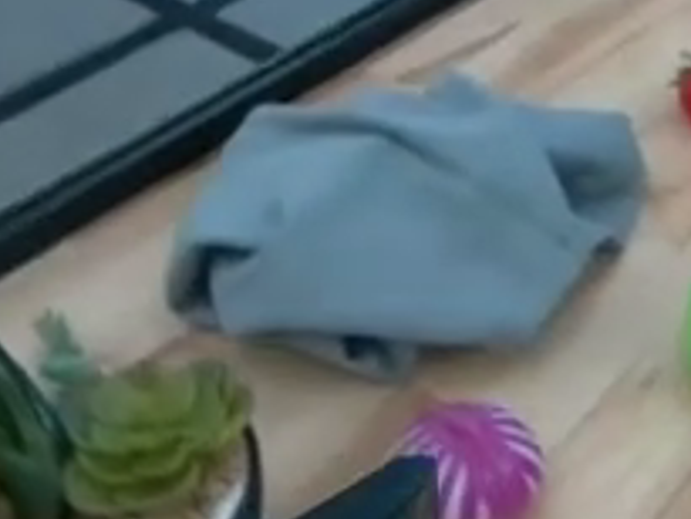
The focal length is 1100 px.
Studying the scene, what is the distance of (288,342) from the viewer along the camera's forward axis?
495mm

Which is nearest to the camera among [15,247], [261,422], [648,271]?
[261,422]

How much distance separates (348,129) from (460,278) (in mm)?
103

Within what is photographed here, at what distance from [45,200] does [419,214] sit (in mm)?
196

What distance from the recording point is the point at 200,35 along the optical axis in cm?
240.0

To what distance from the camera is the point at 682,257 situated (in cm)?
52.6

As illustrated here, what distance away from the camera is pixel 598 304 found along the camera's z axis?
19.97 inches

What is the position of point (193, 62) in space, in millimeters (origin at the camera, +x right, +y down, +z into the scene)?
(-283, -389, 2322)

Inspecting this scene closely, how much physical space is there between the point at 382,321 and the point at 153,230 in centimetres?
16.3

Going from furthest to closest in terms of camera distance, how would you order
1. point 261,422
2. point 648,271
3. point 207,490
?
point 648,271 > point 261,422 > point 207,490

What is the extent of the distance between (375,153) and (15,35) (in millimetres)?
2098

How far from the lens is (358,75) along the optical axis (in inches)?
26.56

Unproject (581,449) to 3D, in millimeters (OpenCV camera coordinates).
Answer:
(98, 80, 445)

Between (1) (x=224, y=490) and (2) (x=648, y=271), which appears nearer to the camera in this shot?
(1) (x=224, y=490)

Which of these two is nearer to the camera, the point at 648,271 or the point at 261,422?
the point at 261,422

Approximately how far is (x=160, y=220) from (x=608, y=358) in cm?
24.0

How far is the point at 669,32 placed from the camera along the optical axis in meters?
0.686

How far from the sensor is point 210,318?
0.520m

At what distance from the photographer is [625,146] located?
551 mm

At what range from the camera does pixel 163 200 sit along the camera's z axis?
1.966 ft

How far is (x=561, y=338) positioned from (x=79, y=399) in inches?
8.32

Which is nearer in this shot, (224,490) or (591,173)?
(224,490)

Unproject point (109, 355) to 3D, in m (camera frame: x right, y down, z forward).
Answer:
(-0.100, 0.043, 0.518)
